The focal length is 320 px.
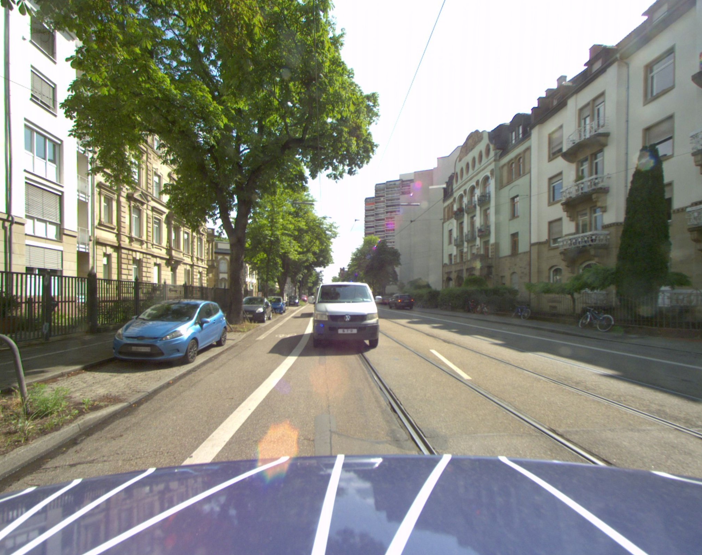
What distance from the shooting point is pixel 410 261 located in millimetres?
75503

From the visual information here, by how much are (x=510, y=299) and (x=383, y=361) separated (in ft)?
70.9

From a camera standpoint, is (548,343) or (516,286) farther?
(516,286)

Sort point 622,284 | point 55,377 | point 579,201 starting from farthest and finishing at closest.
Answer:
1. point 579,201
2. point 622,284
3. point 55,377

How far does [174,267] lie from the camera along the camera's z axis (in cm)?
2982

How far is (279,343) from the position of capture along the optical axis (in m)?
10.9

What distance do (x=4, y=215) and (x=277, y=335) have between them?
13060 millimetres

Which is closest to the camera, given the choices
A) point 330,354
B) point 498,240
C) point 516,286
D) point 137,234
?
point 330,354

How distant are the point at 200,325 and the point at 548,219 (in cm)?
2749

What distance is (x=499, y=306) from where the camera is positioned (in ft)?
88.6

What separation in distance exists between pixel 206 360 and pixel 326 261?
167ft

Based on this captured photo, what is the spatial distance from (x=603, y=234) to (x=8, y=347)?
90.6 ft

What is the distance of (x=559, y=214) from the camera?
24965mm

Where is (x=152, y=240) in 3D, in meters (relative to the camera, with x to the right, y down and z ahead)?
(-16.36, -2.91, 25.57)

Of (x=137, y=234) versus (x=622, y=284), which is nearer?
(x=622, y=284)

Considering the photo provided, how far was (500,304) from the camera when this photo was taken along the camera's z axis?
27.0 metres

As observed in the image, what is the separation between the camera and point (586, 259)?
2180cm

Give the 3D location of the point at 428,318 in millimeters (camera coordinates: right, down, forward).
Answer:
(5225, 2860, 21531)

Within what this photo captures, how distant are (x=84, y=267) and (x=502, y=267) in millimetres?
34032

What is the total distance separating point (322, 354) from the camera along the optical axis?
859 cm

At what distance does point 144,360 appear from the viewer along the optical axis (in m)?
6.43

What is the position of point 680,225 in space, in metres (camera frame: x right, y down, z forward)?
(16.66, -2.55, 16.75)

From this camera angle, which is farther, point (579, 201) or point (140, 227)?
point (140, 227)
